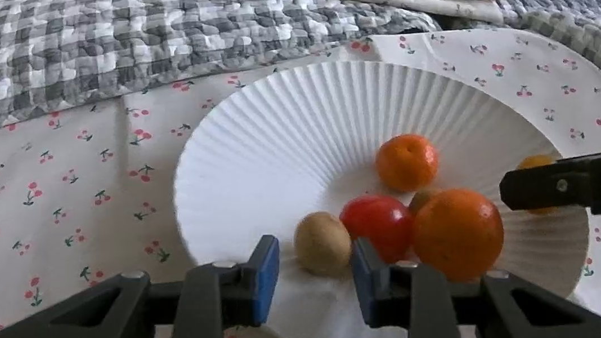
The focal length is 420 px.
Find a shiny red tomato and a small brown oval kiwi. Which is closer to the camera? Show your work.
Shiny red tomato: at (378, 225), depth ≈ 18.7 cm
Small brown oval kiwi: at (322, 242), depth ≈ 16.1 cm
Compare the depths: 16.1 < 18.7
Closer to the camera: small brown oval kiwi
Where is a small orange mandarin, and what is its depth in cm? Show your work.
Position in the image: (406, 161)
Opposite edges: (374, 166), (438, 160)
Apparent span = √((438 - 374)² + (166 - 160)²) = 64 px
Actual span ≈ 3.7 cm
Depth = focal length · actual span / apparent span = 420 · 3.7 / 64 = 24.3 cm
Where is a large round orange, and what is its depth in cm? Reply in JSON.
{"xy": [460, 234], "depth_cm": 17.1}
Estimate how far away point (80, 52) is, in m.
0.301
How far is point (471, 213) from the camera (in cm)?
17.2
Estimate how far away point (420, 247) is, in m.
0.182
